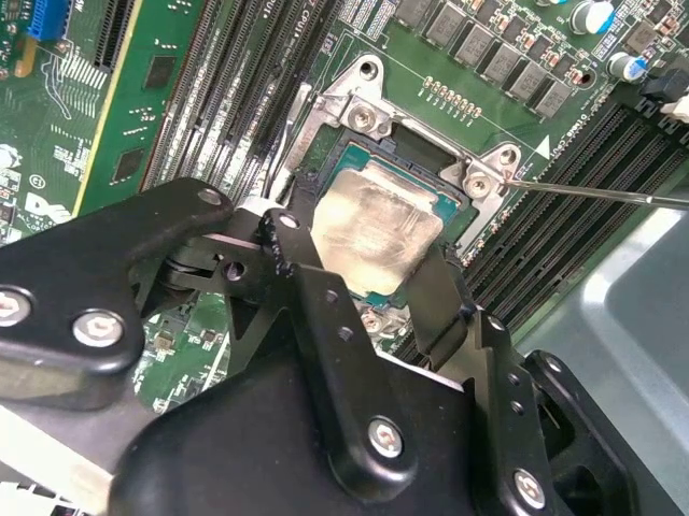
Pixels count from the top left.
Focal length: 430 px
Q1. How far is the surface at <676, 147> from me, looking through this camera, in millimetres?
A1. 143 millimetres.

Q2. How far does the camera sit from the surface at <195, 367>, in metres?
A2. 0.196 metres.

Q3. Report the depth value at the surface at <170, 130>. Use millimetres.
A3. 136 millimetres.

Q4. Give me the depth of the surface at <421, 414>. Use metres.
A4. 0.079 metres.

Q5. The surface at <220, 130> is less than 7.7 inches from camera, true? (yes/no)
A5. Yes.

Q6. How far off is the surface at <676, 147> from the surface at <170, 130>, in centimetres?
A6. 16.8 centimetres.

